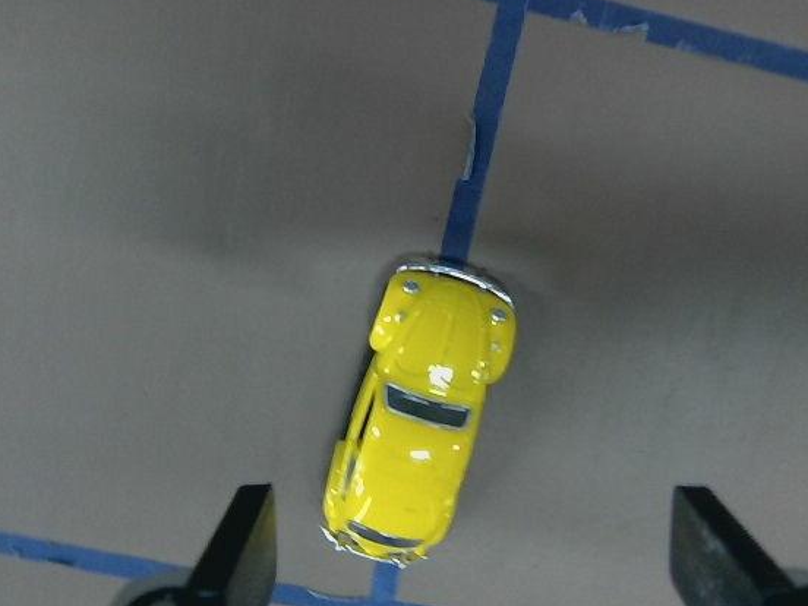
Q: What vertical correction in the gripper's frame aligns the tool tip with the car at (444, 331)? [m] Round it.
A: Move 0.03 metres up.
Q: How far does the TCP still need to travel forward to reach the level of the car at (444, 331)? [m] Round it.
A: Something like 0.07 metres.
